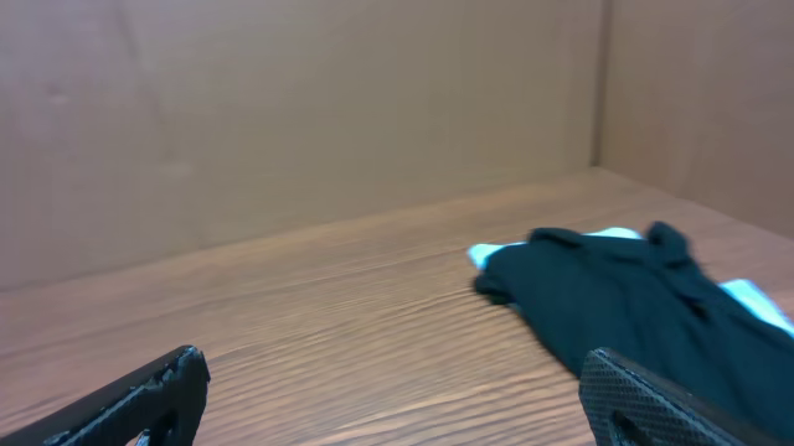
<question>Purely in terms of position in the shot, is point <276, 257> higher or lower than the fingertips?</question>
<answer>Higher.</answer>
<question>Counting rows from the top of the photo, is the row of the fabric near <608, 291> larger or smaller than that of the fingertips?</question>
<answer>Smaller.</answer>
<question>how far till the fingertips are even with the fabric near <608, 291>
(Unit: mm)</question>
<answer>209 mm.</answer>
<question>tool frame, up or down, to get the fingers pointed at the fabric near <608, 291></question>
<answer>Down.</answer>
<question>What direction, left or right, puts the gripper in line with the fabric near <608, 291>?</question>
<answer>Right.</answer>
